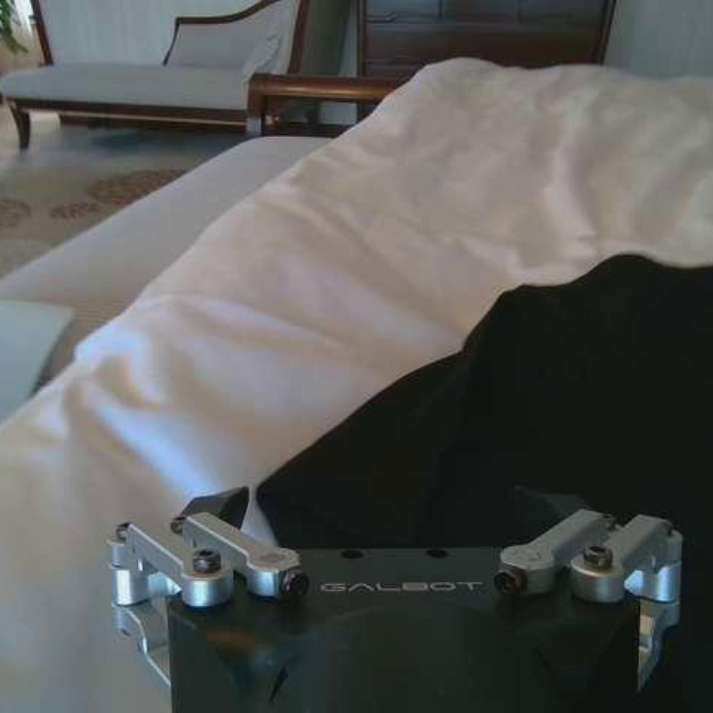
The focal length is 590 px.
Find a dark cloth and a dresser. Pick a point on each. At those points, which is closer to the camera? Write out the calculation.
Dark cloth: at (648, 386), depth ≈ 28.2 cm
Dresser: at (406, 36), depth ≈ 266.0 cm
Depths: 28.2 < 266.0
Answer: dark cloth
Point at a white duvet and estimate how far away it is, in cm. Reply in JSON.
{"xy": [492, 178], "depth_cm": 59.1}
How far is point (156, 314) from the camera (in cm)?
29.2
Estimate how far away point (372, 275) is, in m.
0.355
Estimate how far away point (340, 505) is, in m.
0.218
